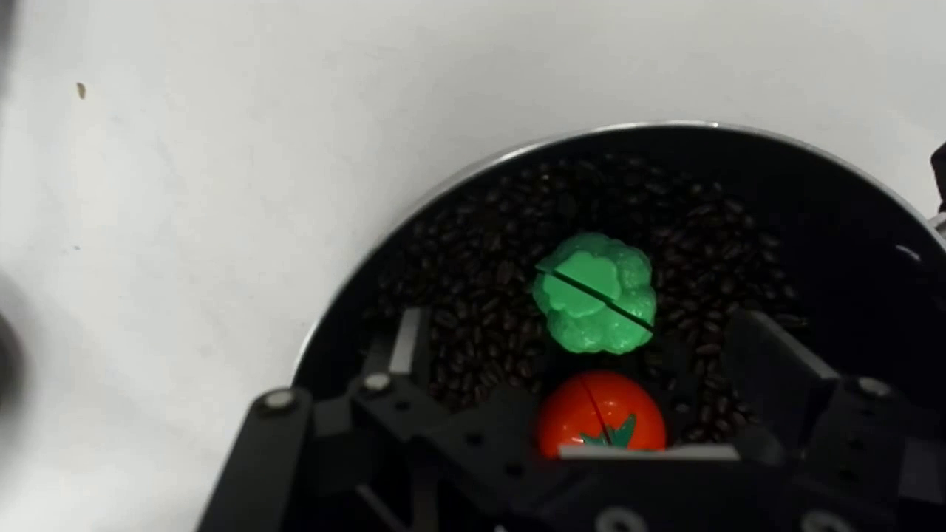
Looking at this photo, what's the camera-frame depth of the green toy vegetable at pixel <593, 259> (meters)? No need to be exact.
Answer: 0.21
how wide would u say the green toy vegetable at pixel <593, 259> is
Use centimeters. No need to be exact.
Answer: 5
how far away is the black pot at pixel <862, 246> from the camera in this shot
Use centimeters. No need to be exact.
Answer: 20
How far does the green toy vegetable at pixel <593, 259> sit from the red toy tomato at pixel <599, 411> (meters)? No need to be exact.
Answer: 0.08
